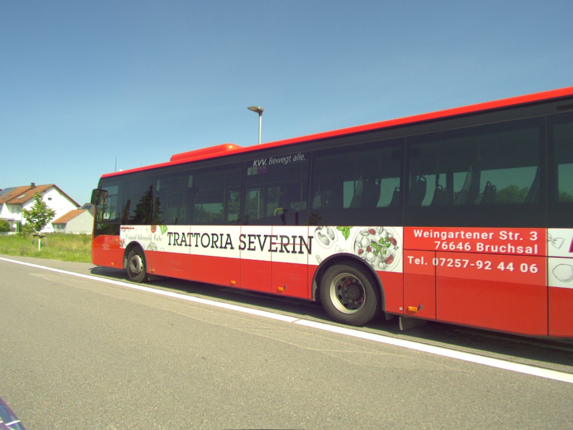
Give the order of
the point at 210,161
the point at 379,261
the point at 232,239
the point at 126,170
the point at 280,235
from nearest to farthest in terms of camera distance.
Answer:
the point at 379,261, the point at 280,235, the point at 232,239, the point at 210,161, the point at 126,170

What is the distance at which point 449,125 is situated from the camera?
4.69 metres

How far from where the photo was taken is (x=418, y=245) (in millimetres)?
4743

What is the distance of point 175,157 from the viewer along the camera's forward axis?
27.6 feet

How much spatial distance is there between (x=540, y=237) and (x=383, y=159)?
3796 millimetres

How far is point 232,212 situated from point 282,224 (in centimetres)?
126

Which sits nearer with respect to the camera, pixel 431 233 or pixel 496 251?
pixel 496 251

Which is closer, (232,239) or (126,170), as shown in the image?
(232,239)

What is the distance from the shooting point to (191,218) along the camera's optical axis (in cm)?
768

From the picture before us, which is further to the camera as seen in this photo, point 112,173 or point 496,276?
point 112,173

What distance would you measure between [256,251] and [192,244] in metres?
1.85

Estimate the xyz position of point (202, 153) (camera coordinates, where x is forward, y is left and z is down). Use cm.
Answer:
(784, 187, -134)

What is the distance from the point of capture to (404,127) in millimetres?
4996

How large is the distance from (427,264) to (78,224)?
8298 centimetres

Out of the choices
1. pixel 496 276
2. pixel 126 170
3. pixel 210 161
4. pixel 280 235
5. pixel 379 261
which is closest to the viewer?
pixel 496 276

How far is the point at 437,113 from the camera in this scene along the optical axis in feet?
15.7

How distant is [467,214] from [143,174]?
7.62 metres

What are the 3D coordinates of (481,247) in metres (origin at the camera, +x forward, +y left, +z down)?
(4.32, -2.27, 0.37)

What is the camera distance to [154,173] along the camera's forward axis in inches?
341

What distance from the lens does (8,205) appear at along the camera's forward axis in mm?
70876

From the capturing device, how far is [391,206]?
16.5 feet

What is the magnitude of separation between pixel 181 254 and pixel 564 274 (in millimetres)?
6501

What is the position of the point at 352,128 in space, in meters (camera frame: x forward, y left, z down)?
(5.52, -1.00, -1.29)
